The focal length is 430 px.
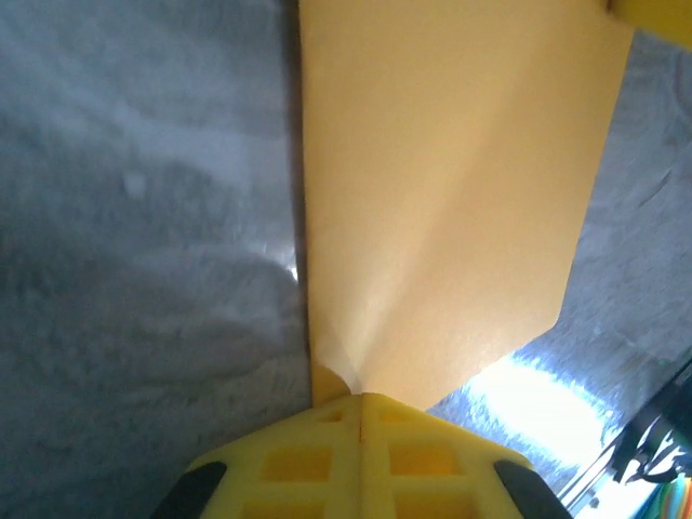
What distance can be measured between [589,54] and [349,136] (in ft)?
0.226

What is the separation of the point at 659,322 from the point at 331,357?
249 mm

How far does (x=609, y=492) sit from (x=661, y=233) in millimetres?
284

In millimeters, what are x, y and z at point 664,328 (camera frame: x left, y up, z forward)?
(-196, -42, 262)

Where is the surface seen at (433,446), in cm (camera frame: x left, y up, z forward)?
(-1.3, -3.1, 7.0)

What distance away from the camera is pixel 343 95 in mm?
61

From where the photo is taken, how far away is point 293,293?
0.070 meters

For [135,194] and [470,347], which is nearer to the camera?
[135,194]

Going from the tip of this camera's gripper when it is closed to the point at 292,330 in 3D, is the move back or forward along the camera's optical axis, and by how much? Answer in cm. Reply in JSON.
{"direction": "back", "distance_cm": 2.0}

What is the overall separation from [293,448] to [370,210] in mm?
42

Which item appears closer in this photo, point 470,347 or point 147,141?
point 147,141

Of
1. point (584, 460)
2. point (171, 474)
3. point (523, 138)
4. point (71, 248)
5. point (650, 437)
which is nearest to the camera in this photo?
point (71, 248)

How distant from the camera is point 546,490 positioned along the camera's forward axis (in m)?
0.056

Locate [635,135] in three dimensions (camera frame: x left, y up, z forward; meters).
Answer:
(-0.087, 0.038, 0.128)

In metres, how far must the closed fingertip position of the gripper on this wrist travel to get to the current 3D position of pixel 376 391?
0.007

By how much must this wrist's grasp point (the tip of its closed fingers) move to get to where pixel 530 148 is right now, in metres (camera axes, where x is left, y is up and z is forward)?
(-0.039, 0.060, 0.002)

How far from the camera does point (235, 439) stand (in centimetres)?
7.4

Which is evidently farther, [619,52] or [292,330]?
[619,52]

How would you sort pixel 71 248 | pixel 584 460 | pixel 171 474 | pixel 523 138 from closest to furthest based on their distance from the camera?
pixel 71 248, pixel 171 474, pixel 523 138, pixel 584 460

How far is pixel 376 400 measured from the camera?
0.279ft

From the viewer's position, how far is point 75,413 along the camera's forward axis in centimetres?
5.5

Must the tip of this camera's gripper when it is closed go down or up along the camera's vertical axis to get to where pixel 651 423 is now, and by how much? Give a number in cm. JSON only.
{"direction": "down", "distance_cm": 8.9}

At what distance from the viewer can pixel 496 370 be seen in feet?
0.432

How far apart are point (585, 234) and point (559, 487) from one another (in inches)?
7.79

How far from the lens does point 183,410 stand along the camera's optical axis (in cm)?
6.5

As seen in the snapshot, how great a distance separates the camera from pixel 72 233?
0.047m

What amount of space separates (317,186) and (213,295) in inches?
0.87
